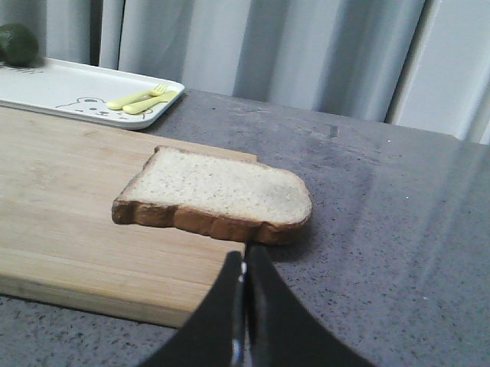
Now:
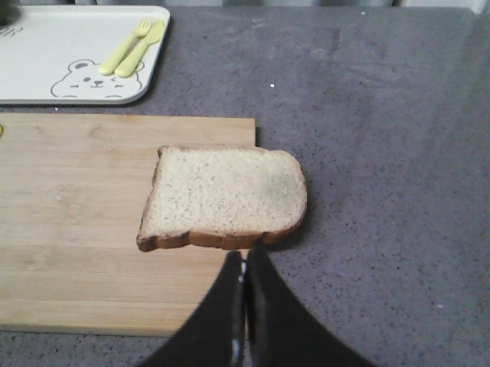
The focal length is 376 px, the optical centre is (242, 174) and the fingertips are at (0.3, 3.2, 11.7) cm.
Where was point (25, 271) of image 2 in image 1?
out of view
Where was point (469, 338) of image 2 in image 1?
out of view
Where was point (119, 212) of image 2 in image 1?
[97, 190]
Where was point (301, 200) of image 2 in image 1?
[305, 206]
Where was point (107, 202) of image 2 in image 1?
[86, 181]
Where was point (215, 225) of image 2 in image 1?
[208, 206]
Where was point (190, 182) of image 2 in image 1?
[185, 173]
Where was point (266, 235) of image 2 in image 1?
[265, 227]
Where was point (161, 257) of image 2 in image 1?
[137, 232]
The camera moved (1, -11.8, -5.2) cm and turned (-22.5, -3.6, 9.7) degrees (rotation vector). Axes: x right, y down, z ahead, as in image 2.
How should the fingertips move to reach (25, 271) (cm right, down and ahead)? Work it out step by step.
Same point in image 1: out of view, so can't triangulate
Depth by eye: about 29.6 cm
Right of the camera: about -16.9 cm
Down from the camera: about 7.6 cm
From the fingertips = (right, down, depth) - fingertips = (-16.9, 7.6, 29.6) - (0.3, 3.2, 11.7) = (-17.2, 4.4, 17.9) cm
Is that point where the fingertips would close? no
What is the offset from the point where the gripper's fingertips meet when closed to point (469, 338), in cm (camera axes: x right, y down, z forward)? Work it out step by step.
Same point in image 1: out of view, so can't triangulate
Depth by eye: about 27.4 cm
Right of the camera: about 16.4 cm
Down from the camera: about 11.8 cm
From the fingertips = (right, down, depth) - fingertips = (16.4, 11.8, 27.4) - (0.3, 3.2, 11.7) = (16.1, 8.6, 15.7) cm
Is that point where the fingertips would close? no
